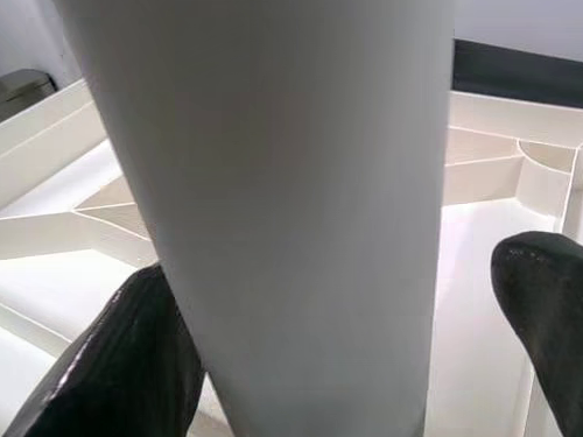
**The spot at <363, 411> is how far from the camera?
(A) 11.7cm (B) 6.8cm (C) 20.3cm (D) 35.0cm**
B

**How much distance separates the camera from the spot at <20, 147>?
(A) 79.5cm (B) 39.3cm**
B

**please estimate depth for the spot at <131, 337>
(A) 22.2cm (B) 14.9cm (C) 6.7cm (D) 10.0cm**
C

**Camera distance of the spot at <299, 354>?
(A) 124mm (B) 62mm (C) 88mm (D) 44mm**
B

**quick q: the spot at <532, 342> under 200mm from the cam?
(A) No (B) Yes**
B

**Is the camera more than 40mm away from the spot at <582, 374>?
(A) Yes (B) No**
A

